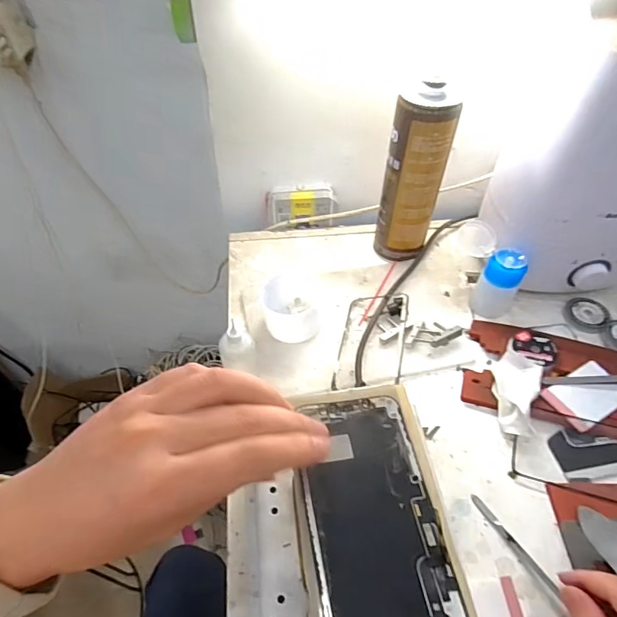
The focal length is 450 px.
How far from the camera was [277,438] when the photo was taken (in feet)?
0.684

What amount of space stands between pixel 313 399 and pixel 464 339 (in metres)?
0.282

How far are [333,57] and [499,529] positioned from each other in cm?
51.1

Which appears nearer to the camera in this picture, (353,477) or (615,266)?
(353,477)

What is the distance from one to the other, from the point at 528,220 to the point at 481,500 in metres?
0.289

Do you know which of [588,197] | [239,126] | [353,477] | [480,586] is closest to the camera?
[353,477]

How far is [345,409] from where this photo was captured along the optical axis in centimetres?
27.9

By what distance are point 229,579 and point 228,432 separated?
0.217 metres

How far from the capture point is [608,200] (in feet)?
1.480

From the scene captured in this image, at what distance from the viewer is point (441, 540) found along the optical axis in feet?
0.749

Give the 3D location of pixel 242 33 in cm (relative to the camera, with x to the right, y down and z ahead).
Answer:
(-7.1, -28.8, 50.0)

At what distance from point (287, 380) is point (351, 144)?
0.318 metres

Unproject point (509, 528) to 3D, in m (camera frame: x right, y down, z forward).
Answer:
(0.172, 0.190, 0.374)

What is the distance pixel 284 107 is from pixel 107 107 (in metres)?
0.320

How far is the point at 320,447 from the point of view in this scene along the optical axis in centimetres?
22.4

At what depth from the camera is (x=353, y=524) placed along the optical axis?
0.235m

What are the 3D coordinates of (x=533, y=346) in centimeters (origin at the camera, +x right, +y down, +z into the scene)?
(24.0, 4.2, 48.6)

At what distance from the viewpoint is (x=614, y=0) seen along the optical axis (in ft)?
1.404

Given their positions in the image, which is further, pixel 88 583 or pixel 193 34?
pixel 88 583

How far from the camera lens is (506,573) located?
1.156 ft

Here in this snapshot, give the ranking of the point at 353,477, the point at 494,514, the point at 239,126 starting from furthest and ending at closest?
1. the point at 239,126
2. the point at 494,514
3. the point at 353,477

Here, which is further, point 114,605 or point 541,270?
point 114,605

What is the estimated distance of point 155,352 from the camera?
3.580ft
